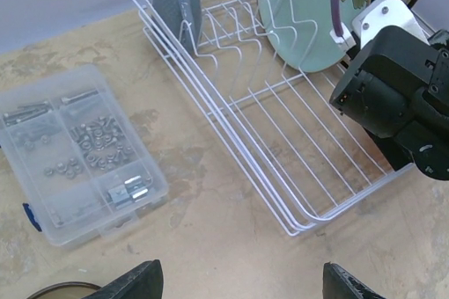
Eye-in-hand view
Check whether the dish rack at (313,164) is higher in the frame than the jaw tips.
yes

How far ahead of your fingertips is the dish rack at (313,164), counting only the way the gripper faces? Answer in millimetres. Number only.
308

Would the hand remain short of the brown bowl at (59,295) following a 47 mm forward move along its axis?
yes

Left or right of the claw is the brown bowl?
left

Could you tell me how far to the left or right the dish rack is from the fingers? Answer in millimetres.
right by 80

